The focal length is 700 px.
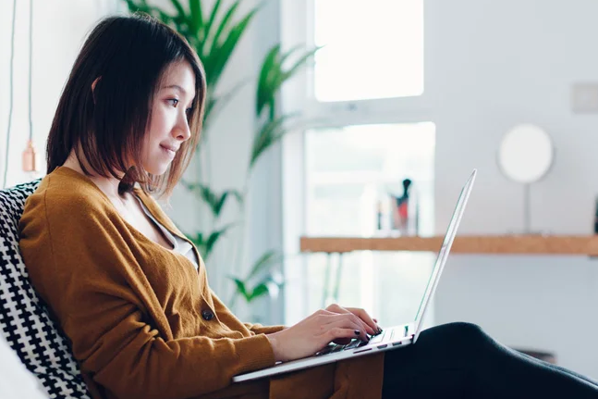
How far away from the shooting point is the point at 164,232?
1.37 meters

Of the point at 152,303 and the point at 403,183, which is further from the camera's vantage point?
the point at 403,183

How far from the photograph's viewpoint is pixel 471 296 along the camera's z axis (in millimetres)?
2717

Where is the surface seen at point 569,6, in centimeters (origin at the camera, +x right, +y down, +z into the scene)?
(100, -71, 258)

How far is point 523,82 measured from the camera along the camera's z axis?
264cm

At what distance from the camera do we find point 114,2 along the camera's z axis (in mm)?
2802

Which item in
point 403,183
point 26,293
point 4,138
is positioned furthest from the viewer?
point 403,183

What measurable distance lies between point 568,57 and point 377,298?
1.20m

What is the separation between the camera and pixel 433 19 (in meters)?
2.76

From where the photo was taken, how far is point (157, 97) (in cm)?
125

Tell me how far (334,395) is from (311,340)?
9cm

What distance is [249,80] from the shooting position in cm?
296

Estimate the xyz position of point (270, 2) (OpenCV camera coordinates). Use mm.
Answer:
(-120, -827, 2938)

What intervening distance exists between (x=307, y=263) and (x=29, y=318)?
6.66 feet

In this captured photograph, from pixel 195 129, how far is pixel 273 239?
4.93ft

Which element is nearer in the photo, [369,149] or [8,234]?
[8,234]

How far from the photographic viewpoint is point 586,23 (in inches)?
101

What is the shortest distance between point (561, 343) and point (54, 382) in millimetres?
2074

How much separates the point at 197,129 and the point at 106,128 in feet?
0.94

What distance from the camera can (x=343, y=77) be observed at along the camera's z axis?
117 inches

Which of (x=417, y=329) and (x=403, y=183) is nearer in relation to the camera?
(x=417, y=329)

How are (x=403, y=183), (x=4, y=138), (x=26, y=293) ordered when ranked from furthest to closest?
(x=403, y=183), (x=4, y=138), (x=26, y=293)

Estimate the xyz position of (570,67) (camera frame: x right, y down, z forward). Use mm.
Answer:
(998, -486, 2585)
